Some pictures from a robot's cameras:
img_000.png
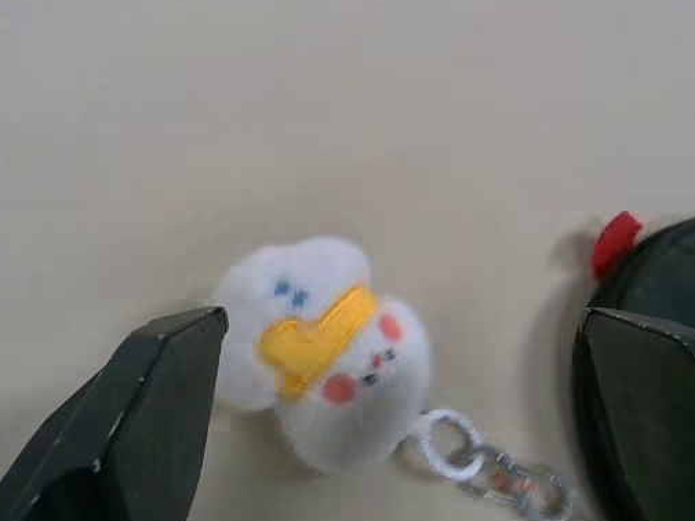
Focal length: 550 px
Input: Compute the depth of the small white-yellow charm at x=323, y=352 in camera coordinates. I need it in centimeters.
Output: ~15.0 centimetres
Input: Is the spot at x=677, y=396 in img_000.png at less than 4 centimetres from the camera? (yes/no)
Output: no
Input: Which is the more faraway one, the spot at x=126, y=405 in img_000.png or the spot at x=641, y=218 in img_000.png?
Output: the spot at x=641, y=218 in img_000.png
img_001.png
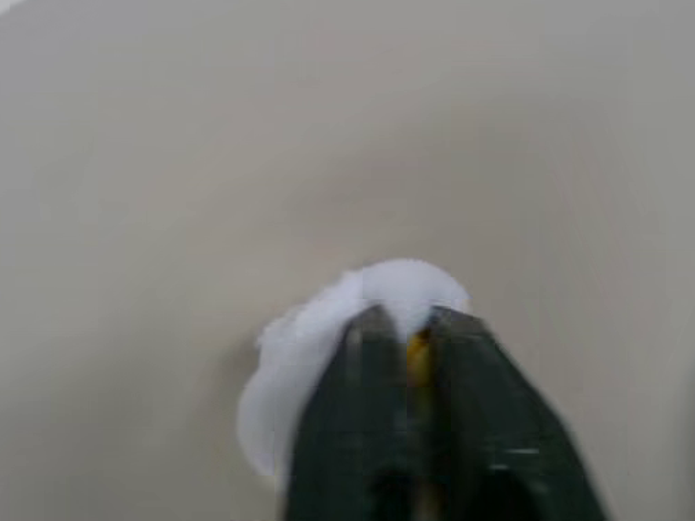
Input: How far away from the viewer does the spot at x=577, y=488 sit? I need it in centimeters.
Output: ~6.1 centimetres
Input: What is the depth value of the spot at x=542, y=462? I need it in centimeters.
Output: ~6.3 centimetres
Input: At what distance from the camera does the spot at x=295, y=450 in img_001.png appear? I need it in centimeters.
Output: ~6.9 centimetres
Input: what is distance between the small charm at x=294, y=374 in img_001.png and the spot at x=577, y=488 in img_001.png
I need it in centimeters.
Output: ~5.1 centimetres
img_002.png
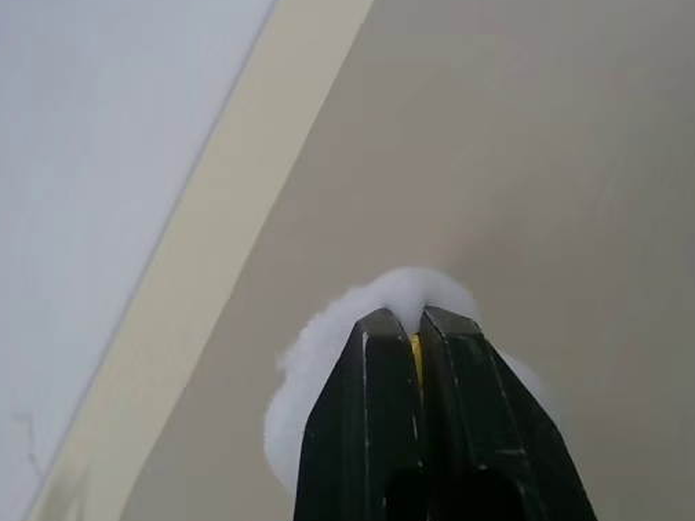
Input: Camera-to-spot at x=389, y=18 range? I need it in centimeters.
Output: ~29.5 centimetres
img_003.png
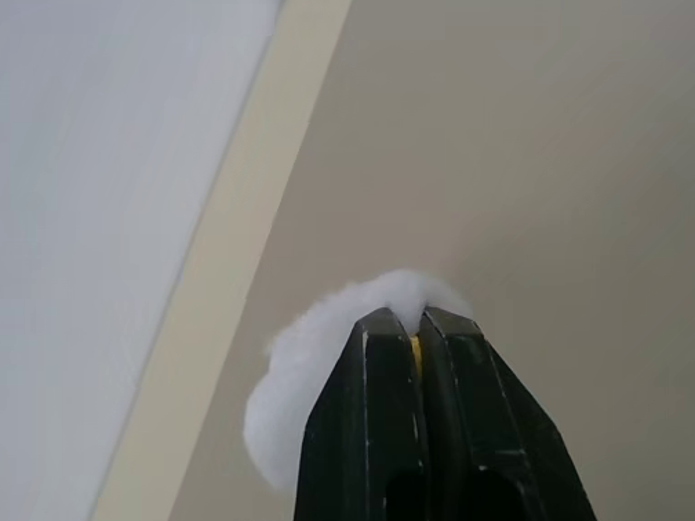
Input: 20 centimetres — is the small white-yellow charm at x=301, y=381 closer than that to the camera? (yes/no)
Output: yes
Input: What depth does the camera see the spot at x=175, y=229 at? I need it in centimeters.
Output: ~51.8 centimetres
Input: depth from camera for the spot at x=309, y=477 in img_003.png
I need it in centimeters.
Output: ~6.2 centimetres
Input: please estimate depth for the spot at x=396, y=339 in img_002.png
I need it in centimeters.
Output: ~7.7 centimetres
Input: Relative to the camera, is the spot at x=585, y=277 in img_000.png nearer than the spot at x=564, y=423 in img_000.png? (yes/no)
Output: no
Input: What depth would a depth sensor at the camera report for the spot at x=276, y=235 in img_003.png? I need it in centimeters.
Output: ~35.1 centimetres
